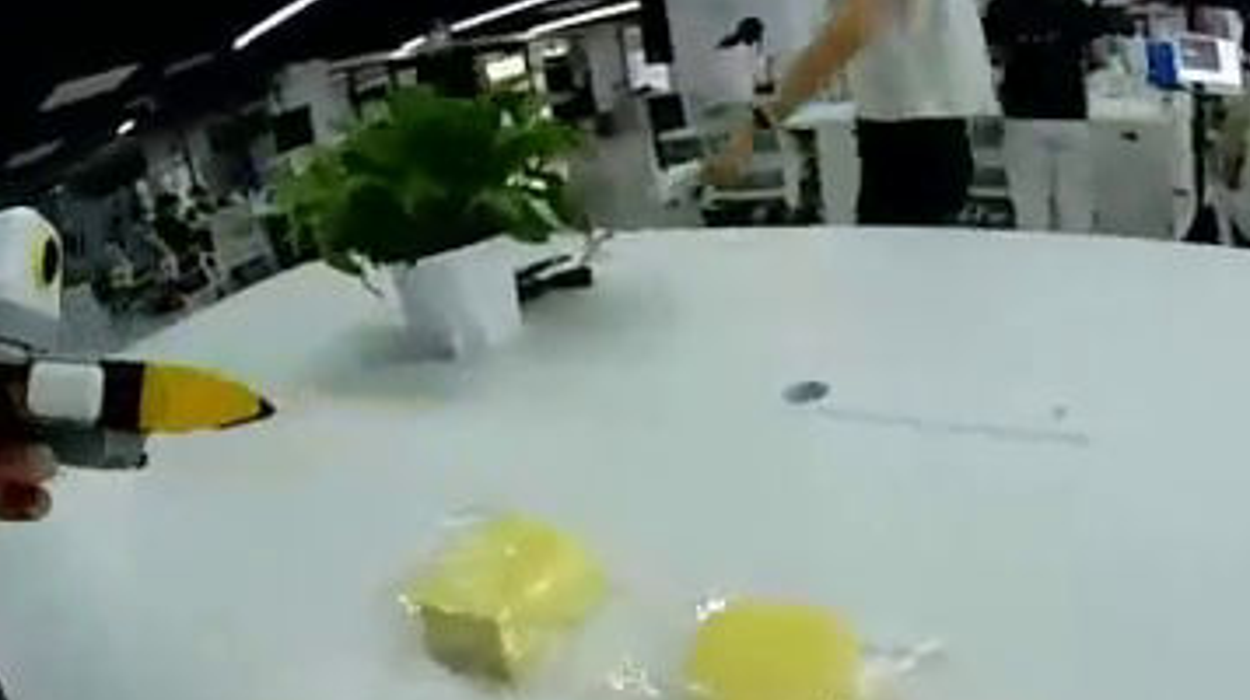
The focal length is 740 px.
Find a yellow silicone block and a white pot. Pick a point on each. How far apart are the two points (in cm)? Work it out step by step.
Yellow silicone block: pixel (775, 691), depth ≈ 29.1 cm
White pot: pixel (456, 295), depth ≈ 83.0 cm
Offset across the image ≈ 37.7 cm
Depth offset = 83.0 − 29.1 = 53.9 cm
Distance = √(offset across the image² + depth offset²) = √(37.7² + 53.9²) = 65.8 cm
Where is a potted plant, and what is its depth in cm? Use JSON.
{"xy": [425, 194], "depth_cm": 72.4}
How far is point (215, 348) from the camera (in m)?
1.25
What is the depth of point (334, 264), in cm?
88.5
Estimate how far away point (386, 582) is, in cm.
47.3
